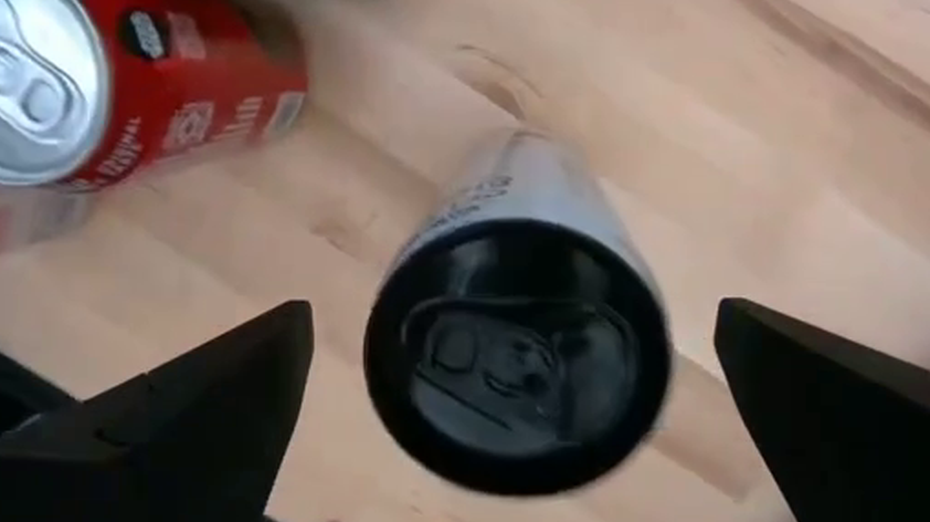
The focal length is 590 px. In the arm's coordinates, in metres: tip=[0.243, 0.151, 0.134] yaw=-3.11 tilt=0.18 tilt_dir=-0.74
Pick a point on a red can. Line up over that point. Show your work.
Red can: at (90, 70)
Spot straight below the gripper: (519, 317)
Error right in the picture ≈ -0.101 m
Error up in the picture ≈ 0.045 m
Picture right, in the arm's axes = (cos(yaw), sin(yaw)) = (cos(-3.11), sin(-3.11)) = (-1.000, -0.032)
Picture up, in the arm's axes = (-sin(yaw), cos(yaw)) = (0.032, -1.000)
Move = error right × picture right + error up × picture up = -0.101 × (-1.000, -0.032) + 0.045 × (0.032, -1.000) = (0.102, -0.042) m
Target = tip + move = (0.243, 0.151) + (0.102, -0.042) = (0.345, 0.109) m
Length of the move = √(0.102² + (-0.042)²) = 0.110 m
Lined up to begin with (within 0.02 m)? 0.110 ≥ 0.02, so no
